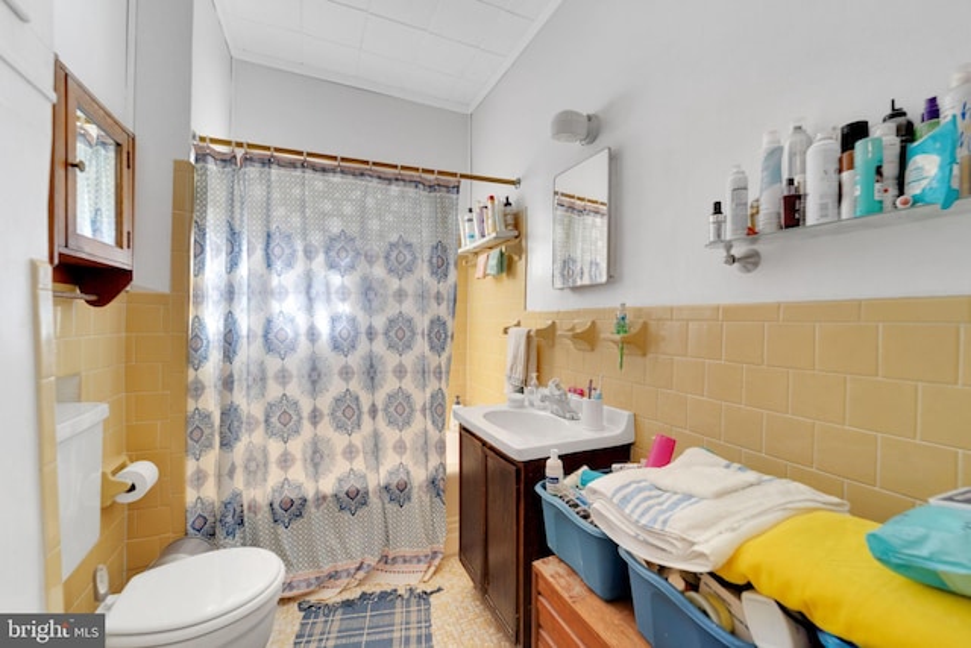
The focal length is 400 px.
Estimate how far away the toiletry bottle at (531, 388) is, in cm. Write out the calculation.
Edges: (532, 373), (535, 407)
Actual size ≈ 17.6 cm
Apparent size = √((535 - 532)² + (407 - 373)²) = 34 px
Depth = focal length × actual size / apparent size = 400 × 17.6 / 34 = 207.1 cm
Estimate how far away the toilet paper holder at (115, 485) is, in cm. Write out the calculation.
Edges: (127, 456), (102, 508)
Actual size ≈ 21.3 cm
Apparent size = √((127 - 102)² + (508 - 456)²) = 58 px
Depth = focal length × actual size / apparent size = 400 × 21.3 / 58 = 146.9 cm
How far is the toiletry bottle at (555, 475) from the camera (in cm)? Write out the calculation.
Edges: (554, 449), (554, 495)
Actual size ≈ 15.1 cm
Apparent size = 495 - 449 = 46 px
Depth = focal length × actual size / apparent size = 400 × 15.1 / 46 = 131.3 cm
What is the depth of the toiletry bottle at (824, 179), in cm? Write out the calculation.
Edges: (822, 133), (821, 223)
Actual size ≈ 20.7 cm
Apparent size = √((822 - 821)² + (223 - 133)²) = 90 px
Depth = focal length × actual size / apparent size = 400 × 20.7 / 90 = 92.0 cm
